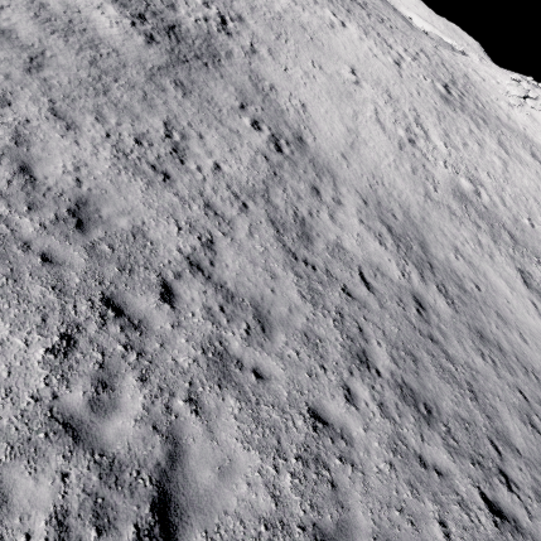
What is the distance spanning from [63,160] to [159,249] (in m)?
2.91

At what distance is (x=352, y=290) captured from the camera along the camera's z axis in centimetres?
1076

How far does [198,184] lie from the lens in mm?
11063

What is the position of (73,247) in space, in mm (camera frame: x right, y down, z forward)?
(-3511, -367, 7821)

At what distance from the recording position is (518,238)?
20023 millimetres

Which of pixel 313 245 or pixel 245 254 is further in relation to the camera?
pixel 313 245

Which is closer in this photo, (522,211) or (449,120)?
(522,211)

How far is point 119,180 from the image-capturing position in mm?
9770

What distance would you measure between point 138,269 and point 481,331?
10.5m

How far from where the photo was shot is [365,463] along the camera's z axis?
6888mm

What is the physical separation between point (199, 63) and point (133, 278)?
11.2 m

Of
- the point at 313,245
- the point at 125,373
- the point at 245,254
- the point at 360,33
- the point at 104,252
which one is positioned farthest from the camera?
the point at 360,33

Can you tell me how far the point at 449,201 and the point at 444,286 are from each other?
7592 mm

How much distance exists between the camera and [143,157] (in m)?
10.8

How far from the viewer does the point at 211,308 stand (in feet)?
26.8

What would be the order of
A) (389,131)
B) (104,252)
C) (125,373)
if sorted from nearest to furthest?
(125,373)
(104,252)
(389,131)

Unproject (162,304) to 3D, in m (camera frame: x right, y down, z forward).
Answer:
(-1.97, 0.66, 7.70)

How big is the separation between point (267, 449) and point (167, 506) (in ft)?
5.76

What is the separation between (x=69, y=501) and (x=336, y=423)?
4.36 m

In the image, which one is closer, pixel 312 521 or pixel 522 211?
pixel 312 521

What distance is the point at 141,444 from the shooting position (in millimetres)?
5676

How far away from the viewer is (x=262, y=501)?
18.7 ft

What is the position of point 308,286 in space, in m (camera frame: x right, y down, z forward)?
(0.98, 0.44, 10.05)
